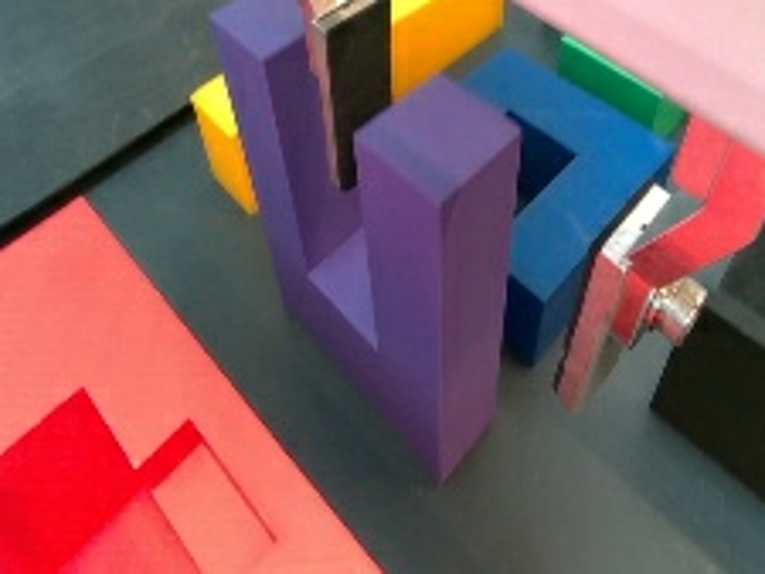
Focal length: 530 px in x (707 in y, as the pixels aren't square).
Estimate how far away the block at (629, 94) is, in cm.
26.9
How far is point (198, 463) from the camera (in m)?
0.154
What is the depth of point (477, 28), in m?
0.337
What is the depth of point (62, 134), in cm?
27.2
